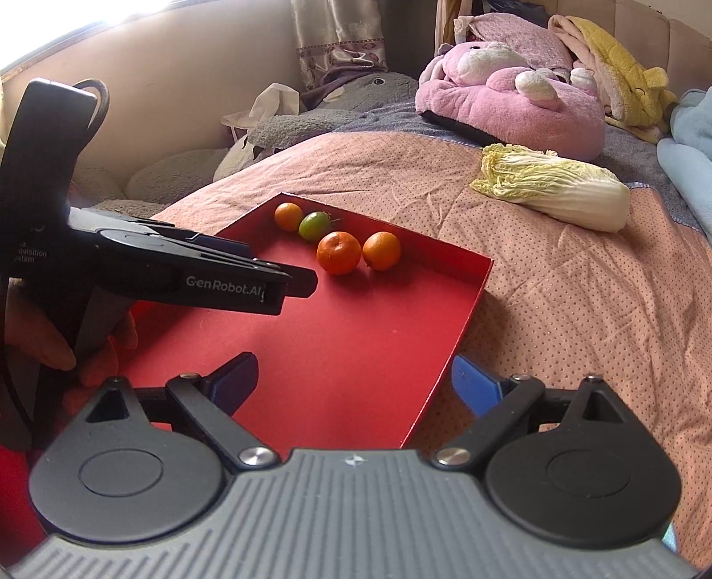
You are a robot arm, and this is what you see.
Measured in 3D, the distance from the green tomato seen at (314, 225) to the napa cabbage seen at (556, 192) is 278 millimeters.
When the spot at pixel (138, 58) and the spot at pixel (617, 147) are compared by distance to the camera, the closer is the spot at pixel (617, 147).
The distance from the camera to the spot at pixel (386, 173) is 438 millimeters.
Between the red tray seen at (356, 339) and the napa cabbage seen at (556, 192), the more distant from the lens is the napa cabbage.
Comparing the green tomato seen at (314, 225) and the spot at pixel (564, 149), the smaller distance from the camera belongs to the green tomato seen at (314, 225).
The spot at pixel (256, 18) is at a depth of 1054 millimeters.
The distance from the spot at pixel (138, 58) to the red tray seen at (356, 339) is 1267 millimeters.
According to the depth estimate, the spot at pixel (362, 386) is 220 millimeters from the camera.
